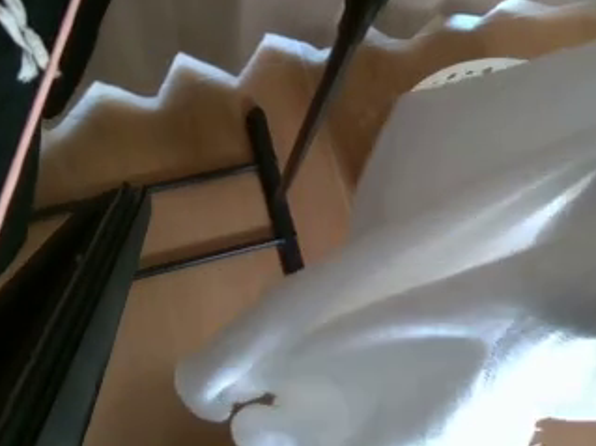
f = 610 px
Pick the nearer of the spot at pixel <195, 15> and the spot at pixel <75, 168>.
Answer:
the spot at pixel <195, 15>
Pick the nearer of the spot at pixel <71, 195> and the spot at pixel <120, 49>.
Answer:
the spot at pixel <120, 49>
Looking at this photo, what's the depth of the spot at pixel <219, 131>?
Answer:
roughly 1.31 metres
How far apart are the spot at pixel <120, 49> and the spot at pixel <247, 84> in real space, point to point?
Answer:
roughly 0.34 metres
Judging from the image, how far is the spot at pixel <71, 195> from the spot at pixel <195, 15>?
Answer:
roughly 0.44 metres
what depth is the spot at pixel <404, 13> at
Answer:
roughly 1.25 metres
